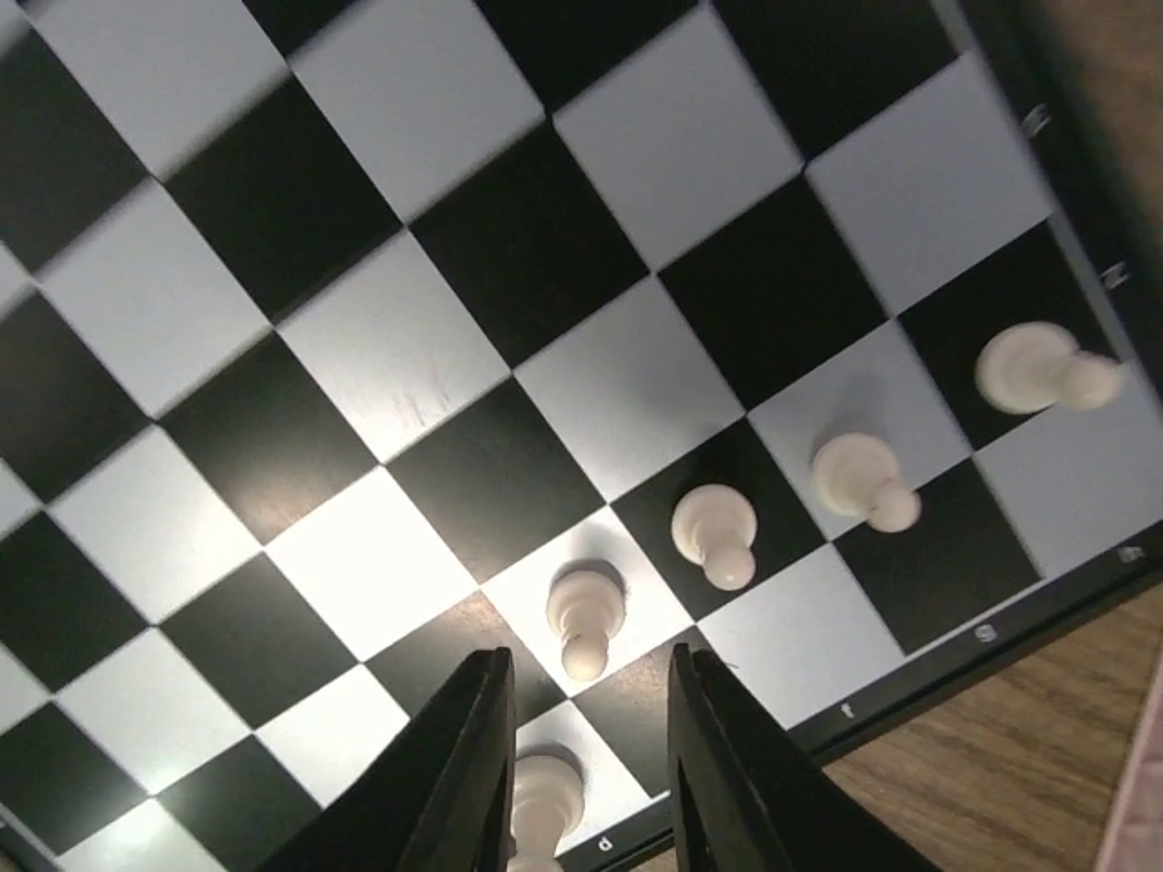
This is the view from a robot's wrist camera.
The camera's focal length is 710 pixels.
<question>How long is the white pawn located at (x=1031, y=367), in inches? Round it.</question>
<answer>1 inch</answer>
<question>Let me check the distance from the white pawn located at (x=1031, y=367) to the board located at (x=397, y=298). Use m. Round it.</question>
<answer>0.11 metres</answer>
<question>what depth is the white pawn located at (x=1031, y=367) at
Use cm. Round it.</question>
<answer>12 centimetres</answer>
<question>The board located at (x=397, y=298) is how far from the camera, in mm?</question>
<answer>130 millimetres</answer>
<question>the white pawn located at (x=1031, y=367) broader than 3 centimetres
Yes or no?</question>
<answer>No</answer>
